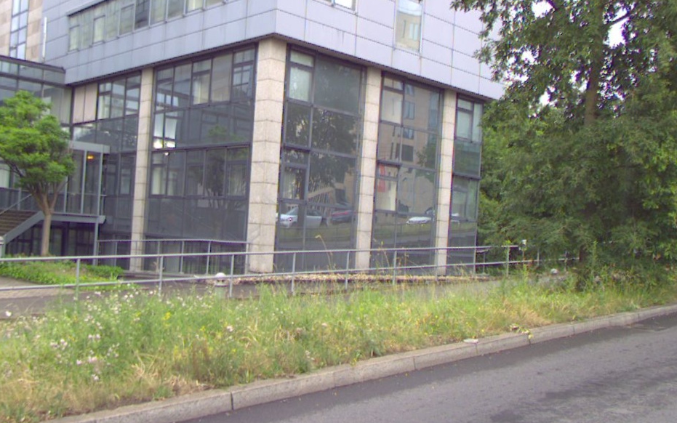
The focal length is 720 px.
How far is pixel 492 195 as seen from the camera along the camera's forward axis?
55.0 meters

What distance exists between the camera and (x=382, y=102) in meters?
28.4

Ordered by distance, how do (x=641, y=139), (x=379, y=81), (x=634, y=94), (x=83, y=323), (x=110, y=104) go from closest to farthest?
(x=83, y=323) < (x=641, y=139) < (x=634, y=94) < (x=379, y=81) < (x=110, y=104)

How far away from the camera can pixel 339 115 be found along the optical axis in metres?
26.7

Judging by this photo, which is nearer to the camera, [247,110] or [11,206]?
[247,110]

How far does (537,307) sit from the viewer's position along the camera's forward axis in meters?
10.4

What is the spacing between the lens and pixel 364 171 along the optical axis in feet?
90.7

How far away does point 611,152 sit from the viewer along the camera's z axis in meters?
13.3

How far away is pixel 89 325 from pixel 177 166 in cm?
2408

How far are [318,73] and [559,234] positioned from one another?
47.4 ft

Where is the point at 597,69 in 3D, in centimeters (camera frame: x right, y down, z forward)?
(475, -256, 1450)

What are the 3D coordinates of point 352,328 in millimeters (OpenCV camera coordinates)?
(134, 1304, 8528)

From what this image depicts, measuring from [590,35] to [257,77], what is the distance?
13.6 meters

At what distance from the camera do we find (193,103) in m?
27.1

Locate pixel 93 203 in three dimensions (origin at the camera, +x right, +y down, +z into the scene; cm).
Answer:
(-1227, -39, 3489)

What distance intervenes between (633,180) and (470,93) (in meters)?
20.1

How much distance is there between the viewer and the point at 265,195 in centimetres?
2393

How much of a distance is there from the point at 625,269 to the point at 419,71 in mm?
15897

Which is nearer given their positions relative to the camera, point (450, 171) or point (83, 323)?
point (83, 323)

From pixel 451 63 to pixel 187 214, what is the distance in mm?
12313

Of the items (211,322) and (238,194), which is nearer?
(211,322)

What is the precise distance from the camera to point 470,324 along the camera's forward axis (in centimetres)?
870

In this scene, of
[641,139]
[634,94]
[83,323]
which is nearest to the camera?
[83,323]
